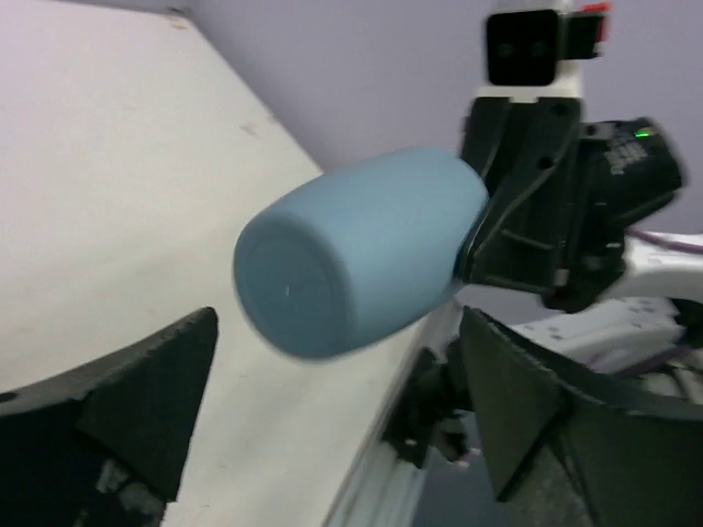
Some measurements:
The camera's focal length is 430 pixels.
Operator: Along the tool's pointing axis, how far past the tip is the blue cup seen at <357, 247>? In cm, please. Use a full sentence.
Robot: For the fingertips to be even with the blue cup seen at <357, 247>, the arm must advance 1.0 centimetres.
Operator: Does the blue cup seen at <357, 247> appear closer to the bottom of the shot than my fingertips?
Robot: No.
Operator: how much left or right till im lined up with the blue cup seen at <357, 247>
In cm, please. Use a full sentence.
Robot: The lateral offset of the blue cup seen at <357, 247> from the gripper fingertips is 0.8 centimetres right.
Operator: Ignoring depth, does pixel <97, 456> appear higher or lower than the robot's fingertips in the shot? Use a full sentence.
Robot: In the shot, pixel <97, 456> appears lower than the robot's fingertips.
